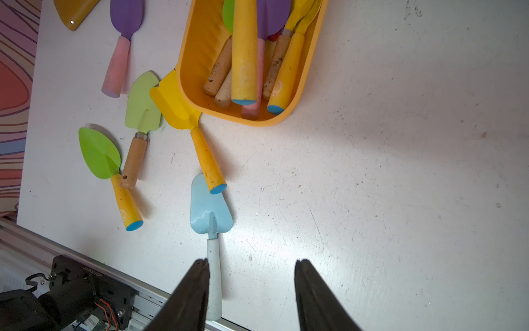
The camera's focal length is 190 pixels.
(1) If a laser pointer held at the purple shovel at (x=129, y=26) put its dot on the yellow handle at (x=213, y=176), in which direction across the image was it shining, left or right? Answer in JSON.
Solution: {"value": "right"}
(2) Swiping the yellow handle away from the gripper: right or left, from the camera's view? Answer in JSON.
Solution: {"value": "left"}
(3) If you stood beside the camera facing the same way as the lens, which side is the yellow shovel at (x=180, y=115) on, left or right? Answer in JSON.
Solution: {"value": "left"}
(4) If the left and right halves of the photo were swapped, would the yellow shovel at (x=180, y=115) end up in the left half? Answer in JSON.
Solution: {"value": "no"}
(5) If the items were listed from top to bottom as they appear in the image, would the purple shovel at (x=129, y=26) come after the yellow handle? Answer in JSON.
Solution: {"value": "no"}
